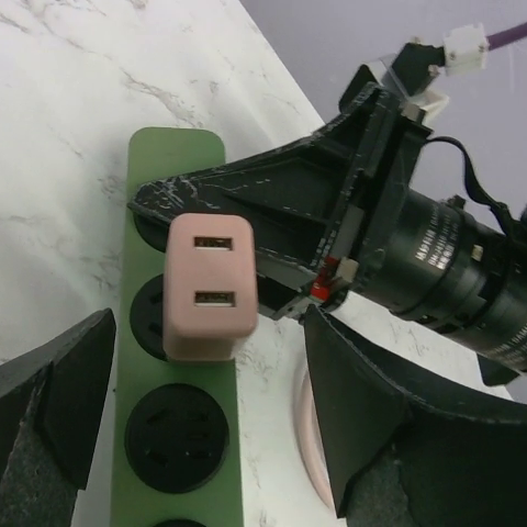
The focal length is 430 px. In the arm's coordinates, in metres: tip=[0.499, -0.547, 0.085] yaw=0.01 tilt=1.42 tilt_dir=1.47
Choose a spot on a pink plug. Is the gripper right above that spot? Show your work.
Pink plug: at (210, 288)
Going straight down, the gripper lands at: (207, 318)
Offset right in the picture ≈ -0.015 m
Offset up in the picture ≈ -0.001 m
Picture right, in the arm's axes = (cos(yaw), sin(yaw)) = (cos(0.01), sin(0.01)) = (1.000, 0.010)
Picture up, in the arm's axes = (-sin(yaw), cos(yaw)) = (-0.010, 1.000)
Move = offset right · picture right + offset up · picture up = -0.015 · (1.000, 0.010) + (-0.001) · (-0.010, 1.000) = (-0.015, -0.001) m
Goal = tip + move = (0.499, -0.547) + (-0.015, -0.001) = (0.484, -0.548) m
Distance to move = √((-0.015)² + (-0.001)²) = 0.015 m
Lined up (within 0.02 m)? 0.015 < 0.02, so yes
